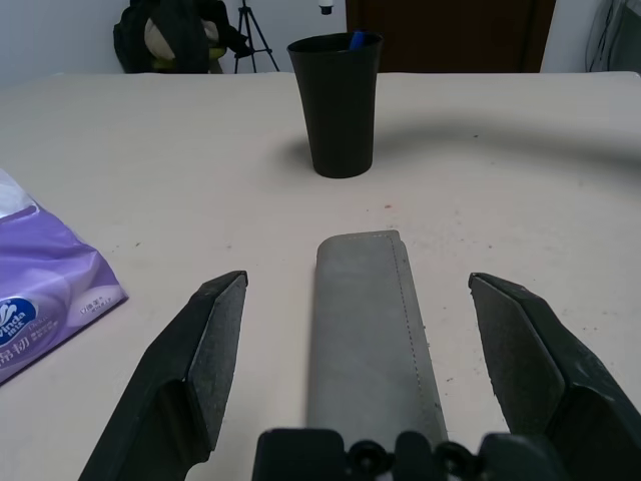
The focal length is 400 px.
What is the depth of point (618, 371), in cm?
19.1
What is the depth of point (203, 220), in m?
0.34
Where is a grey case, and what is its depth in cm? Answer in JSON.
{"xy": [373, 391], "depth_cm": 16.9}
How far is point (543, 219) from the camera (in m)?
0.30
